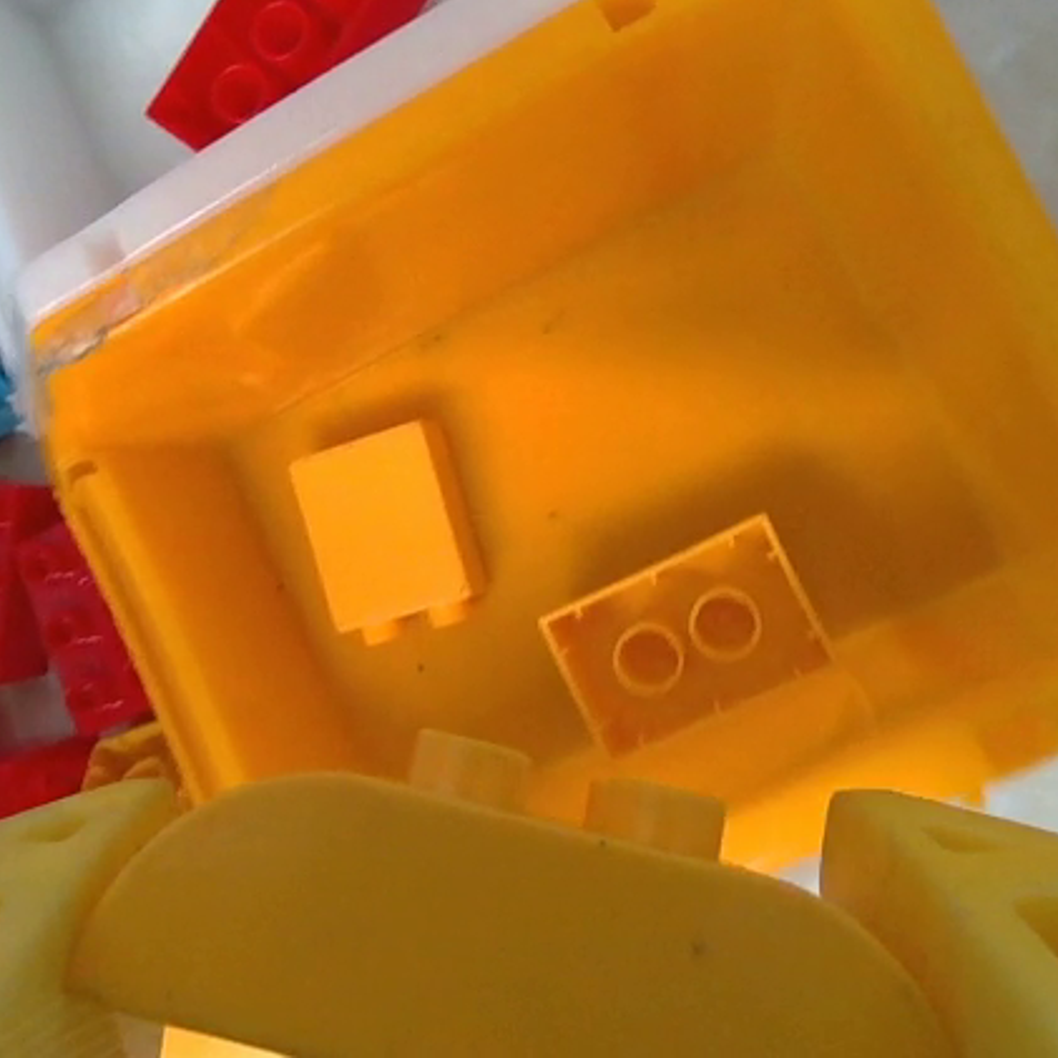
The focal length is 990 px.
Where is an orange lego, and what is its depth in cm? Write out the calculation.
Position in the image: (378, 498)
Edges: (361, 439), (413, 614)
Size in the image = √((413 − 361)² + (614 − 439)²) = 183 px
True size ≈ 3.8 cm
Distance = focal length × true size / size in the image = 990 × 3.8 / 183 = 20.6 cm
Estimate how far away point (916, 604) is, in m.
0.197
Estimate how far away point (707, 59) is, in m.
0.151
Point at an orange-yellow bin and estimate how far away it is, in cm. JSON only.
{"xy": [707, 265], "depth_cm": 20.9}
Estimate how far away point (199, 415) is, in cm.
20.7
